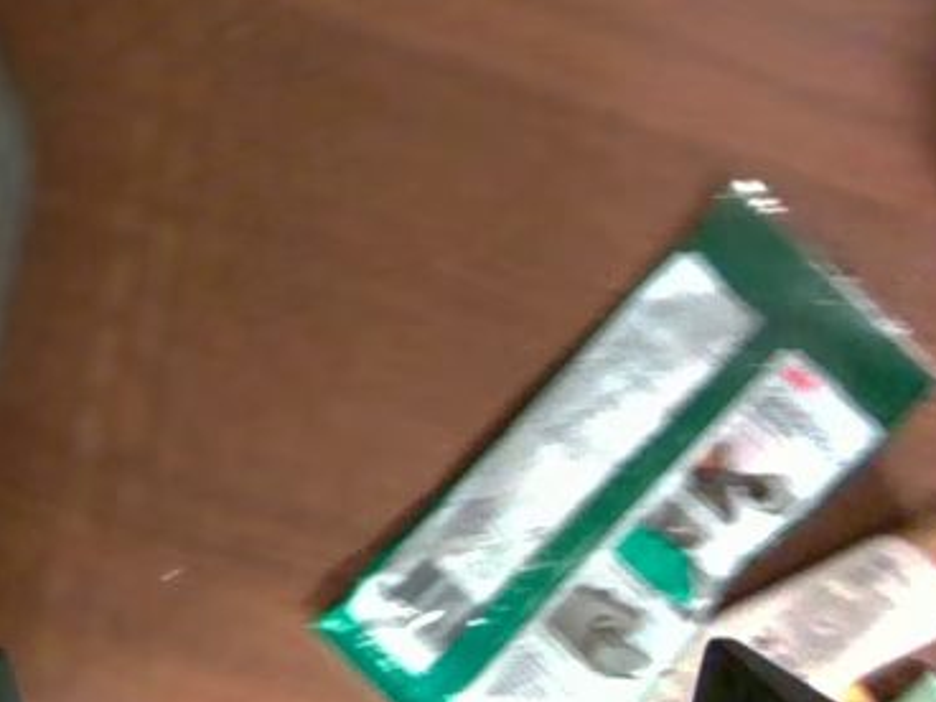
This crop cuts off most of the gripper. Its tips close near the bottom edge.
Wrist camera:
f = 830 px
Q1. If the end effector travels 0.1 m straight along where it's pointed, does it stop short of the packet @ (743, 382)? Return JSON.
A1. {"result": true}

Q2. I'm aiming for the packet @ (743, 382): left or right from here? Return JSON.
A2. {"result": "right"}

